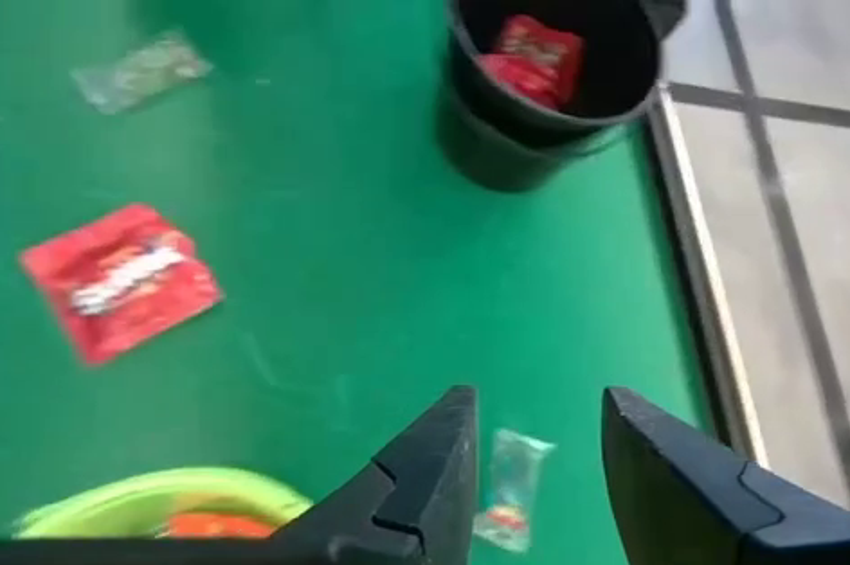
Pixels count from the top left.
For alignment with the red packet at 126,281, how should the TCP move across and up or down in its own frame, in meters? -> left: 0.222 m, then down: 0.040 m
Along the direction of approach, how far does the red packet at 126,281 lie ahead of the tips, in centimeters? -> 22.2 cm
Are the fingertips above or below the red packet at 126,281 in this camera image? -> below
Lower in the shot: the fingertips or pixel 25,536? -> pixel 25,536
